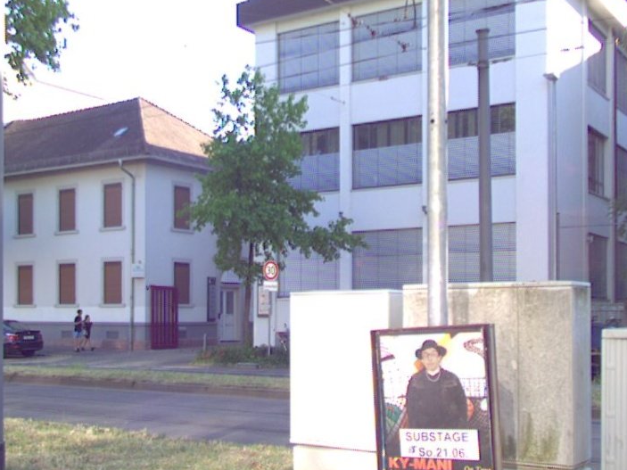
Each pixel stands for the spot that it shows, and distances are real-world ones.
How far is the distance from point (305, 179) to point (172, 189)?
8029mm

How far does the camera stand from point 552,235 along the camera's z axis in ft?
92.7

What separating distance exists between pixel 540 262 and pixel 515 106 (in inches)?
191

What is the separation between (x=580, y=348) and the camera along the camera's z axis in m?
5.29

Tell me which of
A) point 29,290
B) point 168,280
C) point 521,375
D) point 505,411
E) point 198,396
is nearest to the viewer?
point 505,411

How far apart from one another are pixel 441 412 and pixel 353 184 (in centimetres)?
2748

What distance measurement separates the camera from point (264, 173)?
2838cm

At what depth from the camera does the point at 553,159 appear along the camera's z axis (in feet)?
93.6

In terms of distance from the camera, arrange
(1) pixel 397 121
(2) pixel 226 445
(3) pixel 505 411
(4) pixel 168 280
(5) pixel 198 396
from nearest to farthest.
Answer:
(3) pixel 505 411, (2) pixel 226 445, (5) pixel 198 396, (1) pixel 397 121, (4) pixel 168 280

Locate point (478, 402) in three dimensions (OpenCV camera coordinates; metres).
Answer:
(0.81, 0.81, 4.42)

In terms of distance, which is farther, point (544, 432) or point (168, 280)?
point (168, 280)

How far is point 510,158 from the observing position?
1135 inches

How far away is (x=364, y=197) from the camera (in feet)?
103

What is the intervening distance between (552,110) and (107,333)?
1999 cm

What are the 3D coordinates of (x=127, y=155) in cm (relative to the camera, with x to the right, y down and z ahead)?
(-772, -320, 3680)

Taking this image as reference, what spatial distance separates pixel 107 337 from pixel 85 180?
6810 mm

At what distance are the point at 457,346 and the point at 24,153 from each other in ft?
138

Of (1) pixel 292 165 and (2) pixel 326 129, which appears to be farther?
(2) pixel 326 129

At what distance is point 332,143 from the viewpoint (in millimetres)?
32655

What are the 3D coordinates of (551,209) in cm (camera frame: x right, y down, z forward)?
(736, -74, 2835)

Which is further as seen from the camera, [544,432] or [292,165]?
[292,165]

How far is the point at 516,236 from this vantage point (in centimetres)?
2840

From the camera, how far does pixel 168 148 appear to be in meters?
39.2
